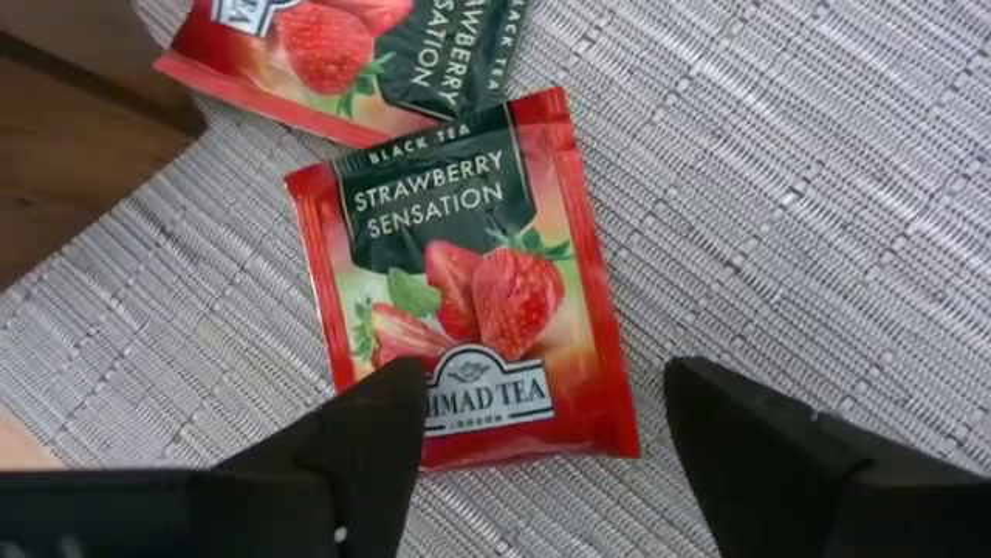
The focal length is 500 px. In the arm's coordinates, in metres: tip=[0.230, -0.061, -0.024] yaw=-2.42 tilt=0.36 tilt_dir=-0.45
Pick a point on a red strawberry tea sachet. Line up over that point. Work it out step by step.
Red strawberry tea sachet: at (469, 287)
Spot straight below the gripper: (546, 368)
Gap right in the picture ≈ -0.017 m
Gap up in the picture ≈ 0.017 m
Picture right, in the arm's axes = (cos(yaw), sin(yaw)) = (cos(-2.42), sin(-2.42)) = (-0.751, -0.661)
Picture up, in the arm's axes = (-sin(yaw), cos(yaw)) = (0.661, -0.751)
Move = gap right · picture right + gap up · picture up = -0.017 · (-0.751, -0.661) + 0.017 · (0.661, -0.751) = (0.024, -0.002) m
Goal = tip + move = (0.230, -0.061) + (0.024, -0.002) = (0.254, -0.063) m
Distance to move = √(0.024² + (-0.002)²) = 0.024 m
Lined up before the move (within 0.02 m)? 0.024 ≥ 0.02, so no
